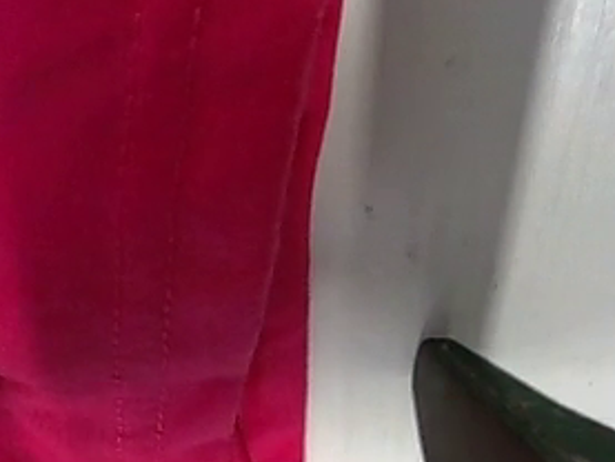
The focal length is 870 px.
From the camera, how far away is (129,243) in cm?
11.8

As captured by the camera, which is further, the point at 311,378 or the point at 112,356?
the point at 311,378

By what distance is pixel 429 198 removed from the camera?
131 millimetres

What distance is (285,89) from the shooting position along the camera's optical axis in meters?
0.108

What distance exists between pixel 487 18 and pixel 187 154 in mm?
42

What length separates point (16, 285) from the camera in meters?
0.121

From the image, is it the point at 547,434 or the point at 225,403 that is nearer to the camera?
the point at 547,434

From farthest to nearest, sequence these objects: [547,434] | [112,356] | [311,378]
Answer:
[311,378]
[112,356]
[547,434]

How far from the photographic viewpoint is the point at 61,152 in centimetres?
11.1

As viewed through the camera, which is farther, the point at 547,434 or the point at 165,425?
the point at 165,425

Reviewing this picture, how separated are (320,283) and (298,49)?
45 millimetres

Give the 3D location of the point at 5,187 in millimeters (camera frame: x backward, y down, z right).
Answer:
(-114, -6, -41)

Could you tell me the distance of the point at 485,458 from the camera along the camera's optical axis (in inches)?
4.52

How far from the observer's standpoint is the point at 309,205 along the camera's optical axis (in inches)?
5.01

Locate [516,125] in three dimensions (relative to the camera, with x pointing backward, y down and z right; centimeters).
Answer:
(-12.4, -1.5, 2.9)

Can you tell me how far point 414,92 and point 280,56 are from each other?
0.023m

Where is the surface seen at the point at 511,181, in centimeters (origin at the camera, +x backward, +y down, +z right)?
(-13.0, -0.7, 2.9)

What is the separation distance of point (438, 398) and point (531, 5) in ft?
0.199

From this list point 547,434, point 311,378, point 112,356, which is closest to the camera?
point 547,434

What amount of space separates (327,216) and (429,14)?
34 mm

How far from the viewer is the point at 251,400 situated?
147 millimetres

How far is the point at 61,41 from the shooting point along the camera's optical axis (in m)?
0.103

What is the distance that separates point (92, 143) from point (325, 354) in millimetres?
60
